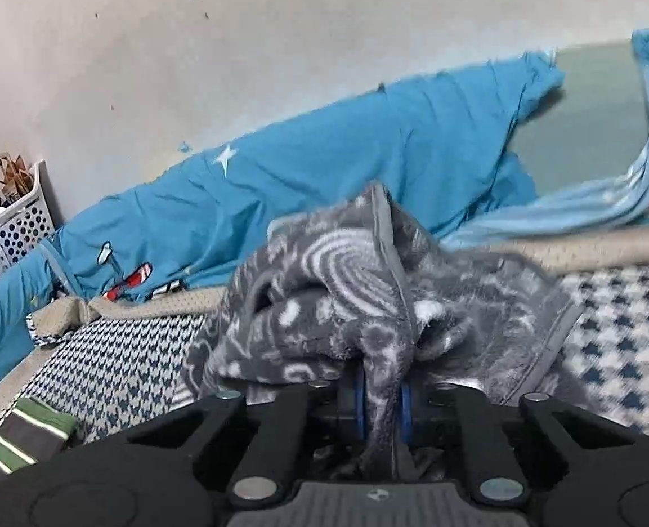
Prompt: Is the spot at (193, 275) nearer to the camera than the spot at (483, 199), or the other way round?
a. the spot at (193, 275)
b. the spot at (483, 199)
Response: b. the spot at (483, 199)

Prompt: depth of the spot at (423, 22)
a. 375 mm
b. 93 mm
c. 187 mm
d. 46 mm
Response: a. 375 mm

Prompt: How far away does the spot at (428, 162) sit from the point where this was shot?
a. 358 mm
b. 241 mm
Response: a. 358 mm

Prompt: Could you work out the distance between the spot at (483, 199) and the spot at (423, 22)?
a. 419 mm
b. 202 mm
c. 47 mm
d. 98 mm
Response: b. 202 mm

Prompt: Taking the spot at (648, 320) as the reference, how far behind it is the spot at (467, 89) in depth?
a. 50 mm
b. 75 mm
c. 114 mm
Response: c. 114 mm

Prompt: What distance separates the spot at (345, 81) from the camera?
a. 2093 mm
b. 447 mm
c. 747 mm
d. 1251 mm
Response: b. 447 mm

